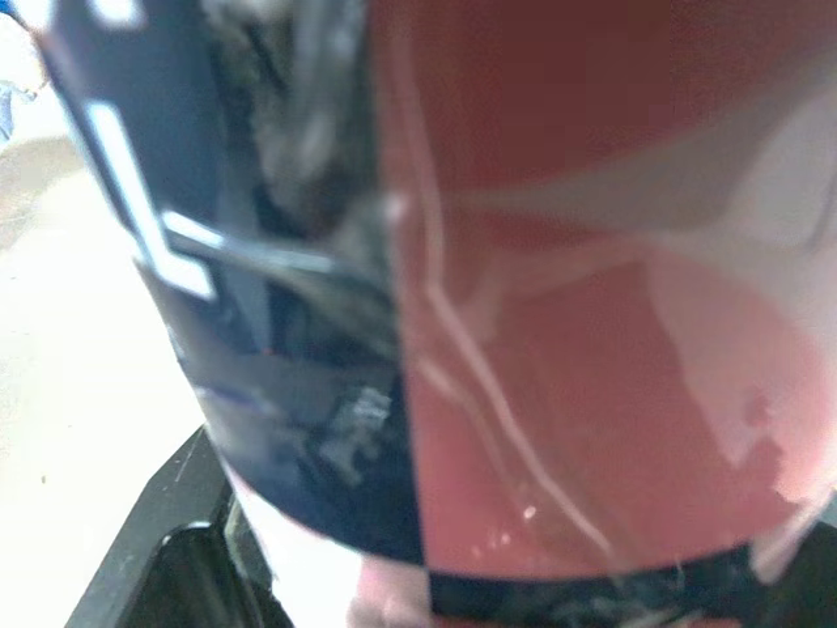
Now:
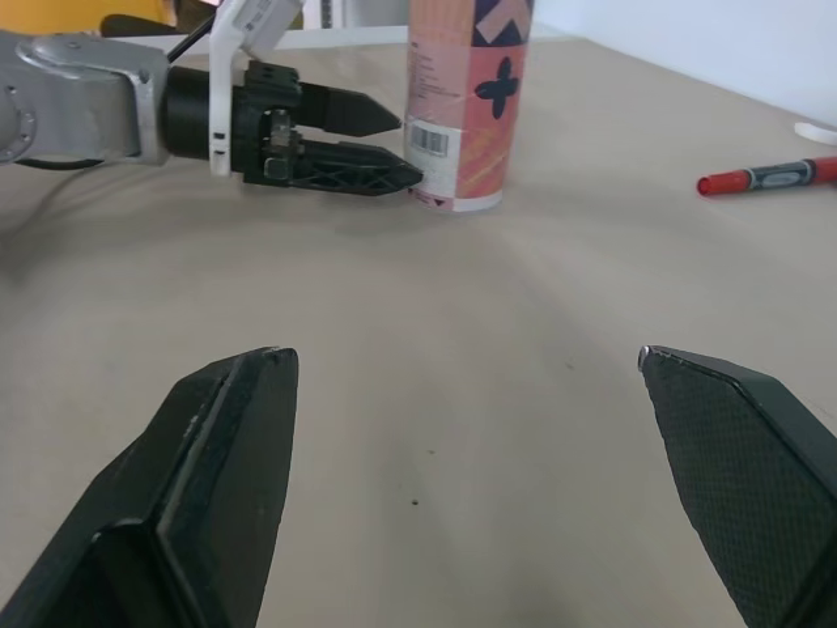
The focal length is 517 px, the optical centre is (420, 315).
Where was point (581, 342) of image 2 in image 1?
out of view
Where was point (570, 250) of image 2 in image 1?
out of view
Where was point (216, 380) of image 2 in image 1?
on the gripper
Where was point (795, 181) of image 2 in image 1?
out of view
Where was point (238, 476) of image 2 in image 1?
on the gripper
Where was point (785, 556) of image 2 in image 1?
on the gripper
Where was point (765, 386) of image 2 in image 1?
on the gripper
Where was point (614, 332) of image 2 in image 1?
out of view
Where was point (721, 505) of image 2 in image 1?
on the gripper
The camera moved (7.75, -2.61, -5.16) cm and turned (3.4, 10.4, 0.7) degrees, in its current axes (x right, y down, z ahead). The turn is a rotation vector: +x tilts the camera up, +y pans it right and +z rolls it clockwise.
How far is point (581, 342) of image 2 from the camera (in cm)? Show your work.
Match in image 1: out of view, so can't triangulate
Depth by eye ≈ 22.8 cm
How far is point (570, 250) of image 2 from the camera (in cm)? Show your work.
Match in image 1: out of view, so can't triangulate
Depth by eye ≈ 28.7 cm
